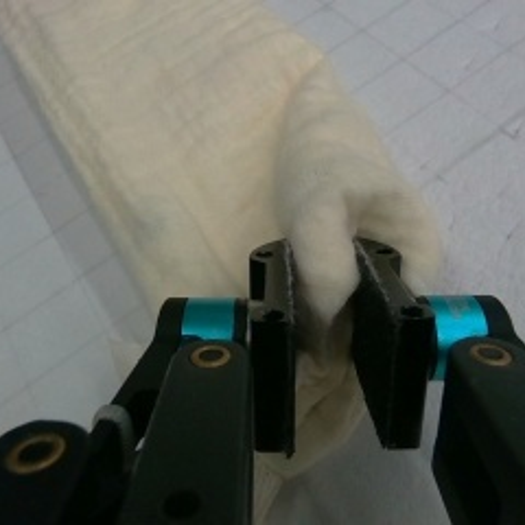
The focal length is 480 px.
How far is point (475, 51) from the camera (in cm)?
14.4
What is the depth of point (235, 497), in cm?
4.6
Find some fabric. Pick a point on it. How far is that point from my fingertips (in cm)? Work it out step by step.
Where the fingertips would meet: pixel (308, 289), depth ≈ 11.2 cm
Fabric: pixel (215, 134), depth ≈ 14.3 cm
Ahead = object depth − fingertip depth = 14.3 − 11.2 = 3.1 cm
Right of the fingertips ≈ -2.5 cm
Down from the fingertips ≈ -4.5 cm
Total distance = √(ahead² + right² + down²) = √(3.1² + (-2.5)² + (-4.5)²) = 6.0 cm
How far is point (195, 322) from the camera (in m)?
0.08
